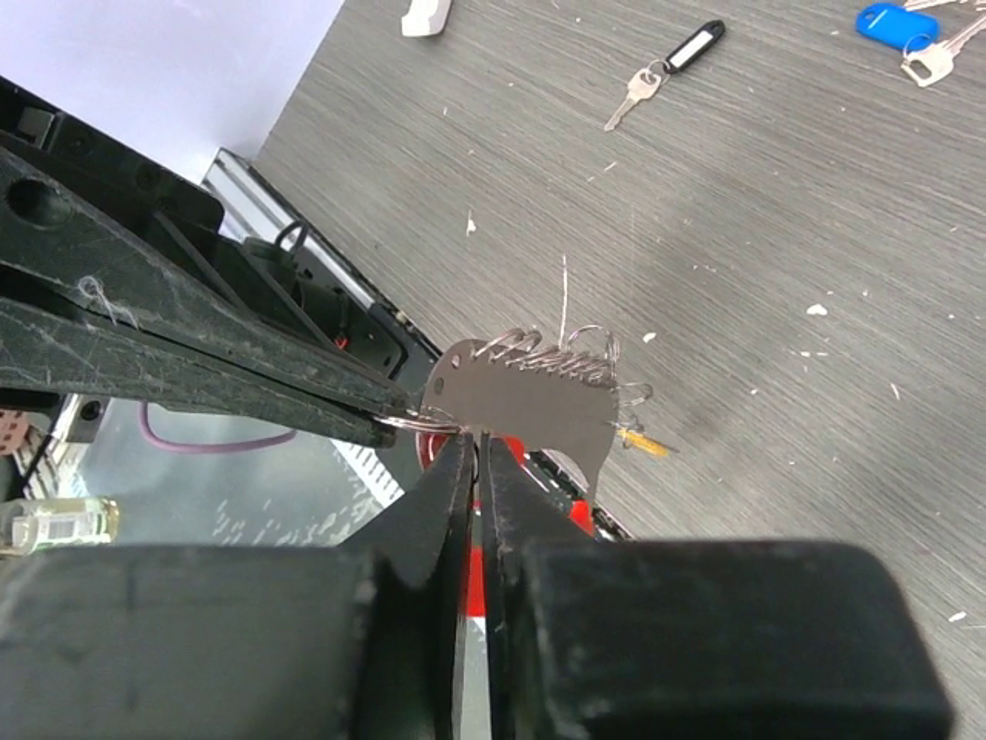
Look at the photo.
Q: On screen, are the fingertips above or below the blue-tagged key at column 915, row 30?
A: below
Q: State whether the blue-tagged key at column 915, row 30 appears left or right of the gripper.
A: right
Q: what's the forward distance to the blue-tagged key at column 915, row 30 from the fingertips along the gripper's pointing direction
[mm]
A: around 311 mm
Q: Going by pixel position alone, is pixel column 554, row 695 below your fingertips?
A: yes
